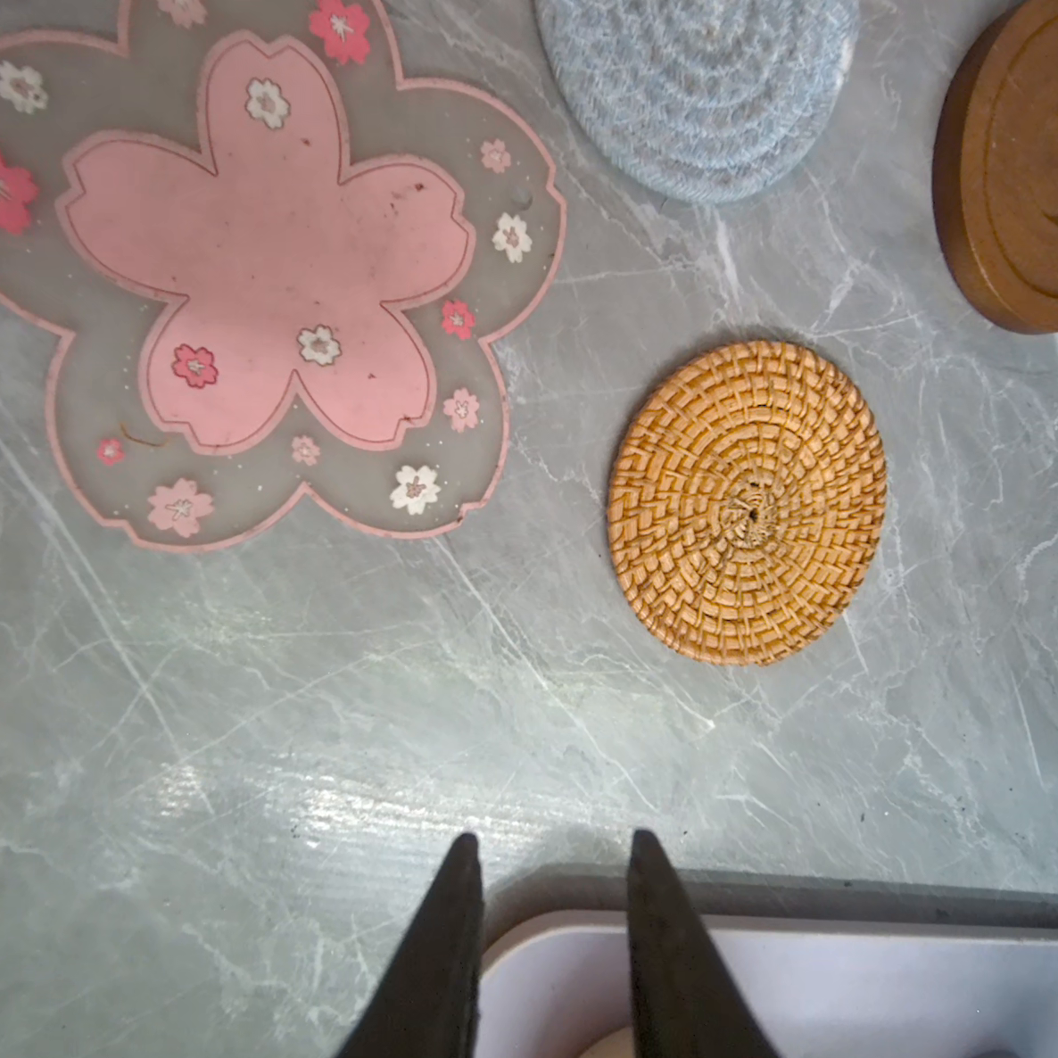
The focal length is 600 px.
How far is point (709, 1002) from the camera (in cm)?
6.3
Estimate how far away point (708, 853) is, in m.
0.23
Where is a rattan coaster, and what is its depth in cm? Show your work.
Position in the image: (747, 503)
Endpoints: (748, 343), (748, 663)
Span in pixels = 663 - 343 = 320 px
Physical span ≈ 10.5 cm
Distance = focal length · physical span / span in pixels = 600 · 10.5 / 320 = 19.7 cm
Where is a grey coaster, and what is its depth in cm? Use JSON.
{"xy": [698, 86], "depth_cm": 17.9}
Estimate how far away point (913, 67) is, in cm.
20.3
